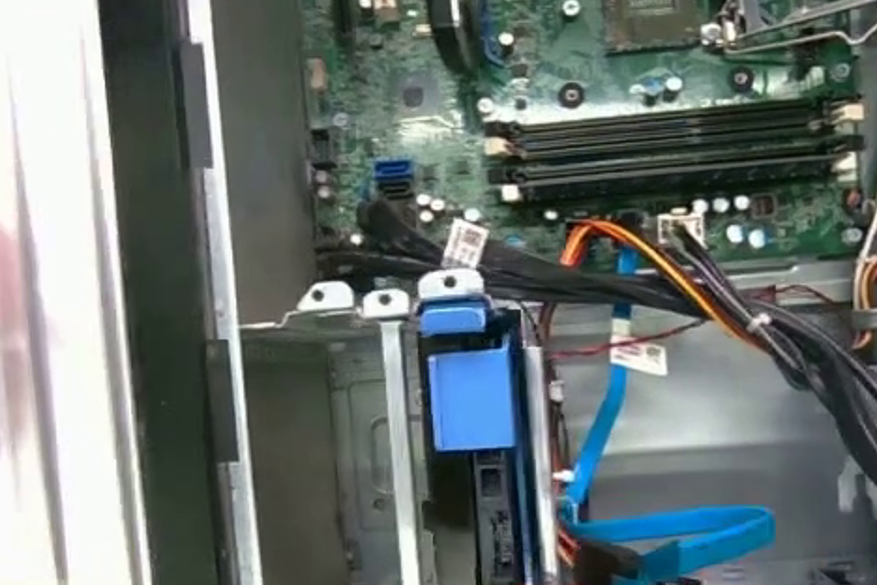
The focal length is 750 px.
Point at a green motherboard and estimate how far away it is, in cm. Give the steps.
Pixel: (594, 102)
Edge pixels: (306, 90), (857, 90)
Size in the image = 857 − 306 = 551 px
Real size ≈ 24.7 cm
Distance = focal length × real size ÷ size in the image = 750 × 24.7 ÷ 551 = 33.6 cm
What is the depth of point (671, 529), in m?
0.236
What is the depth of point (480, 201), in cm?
33.8
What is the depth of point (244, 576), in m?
0.194
